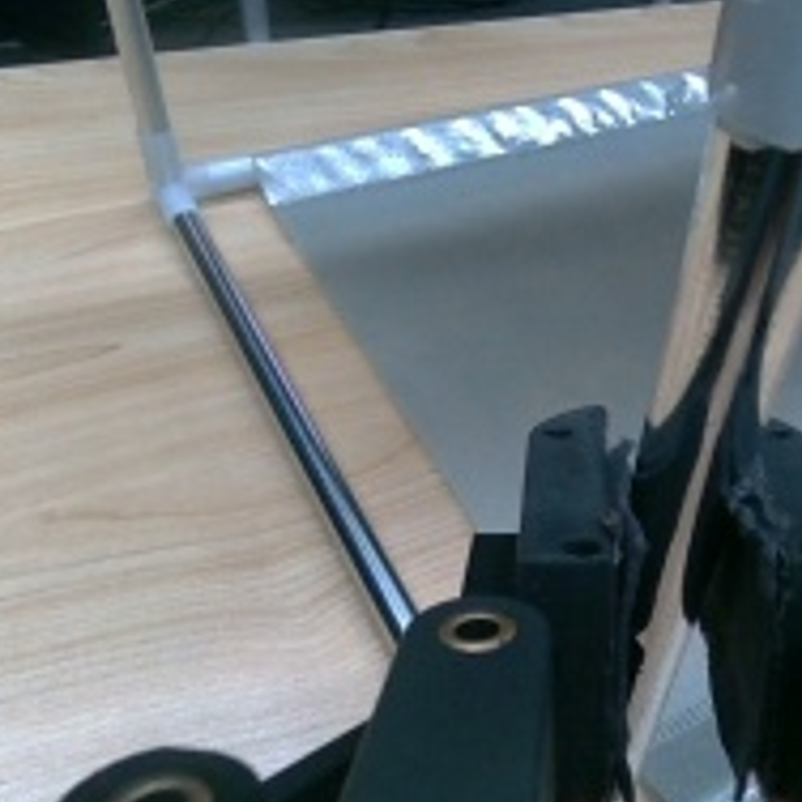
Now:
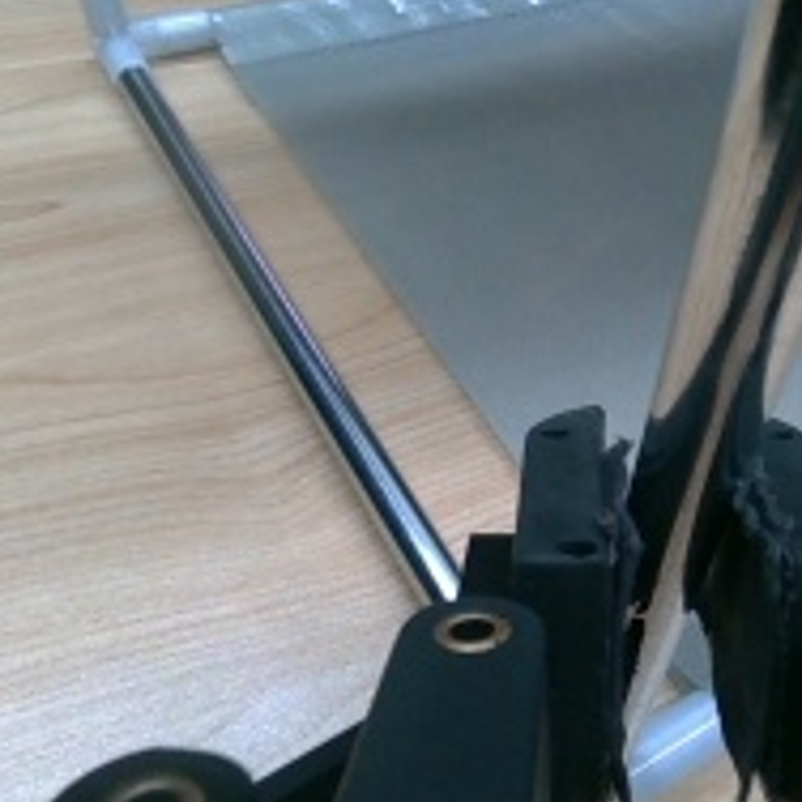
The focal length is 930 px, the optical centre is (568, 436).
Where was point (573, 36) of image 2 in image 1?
[583, 172]
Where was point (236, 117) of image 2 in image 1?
[277, 258]
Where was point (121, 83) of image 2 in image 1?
[175, 226]
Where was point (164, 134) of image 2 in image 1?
[211, 275]
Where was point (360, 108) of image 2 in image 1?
[385, 249]
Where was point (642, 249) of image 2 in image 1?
[638, 386]
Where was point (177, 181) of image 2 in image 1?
[221, 322]
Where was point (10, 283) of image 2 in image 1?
[74, 423]
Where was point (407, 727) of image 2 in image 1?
on the gripper
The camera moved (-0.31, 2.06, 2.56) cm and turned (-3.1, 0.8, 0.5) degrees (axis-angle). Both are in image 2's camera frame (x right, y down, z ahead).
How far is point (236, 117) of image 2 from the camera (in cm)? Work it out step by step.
In image 1: (277, 258)
Lens distortion: small
Without the rotation = (277, 258) rotated by (3.1, -0.8, -0.5) degrees = (257, 207)
Disparity in y = 207 − 117 = 90 px
Pixels from centre = 207 − 436 = -229 px
Depth = (focal length × move down − pixels from centre × move ahead) / disparity = (930 × 2.06 − (-229) × 2.56) / 90 = (1915.8 − (-586.24)) / 90 = 2502.04 / 90 = 27.8 cm
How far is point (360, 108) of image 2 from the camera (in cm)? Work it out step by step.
In image 1: (385, 249)
Lens distortion: small
Without the rotation = (385, 249) rotated by (3.1, -0.8, -0.5) degrees = (367, 197)
Disparity in y = 197 − 108 = 89 px
Pixels from centre = 197 − 436 = -239 px
Depth = (focal length × move down − pixels from centre × move ahead) / disparity = (930 × 2.06 − (-239) × 2.56) / 89 = (1915.8 − (-611.84)) / 89 = 2527.64 / 89 = 28.4 cm
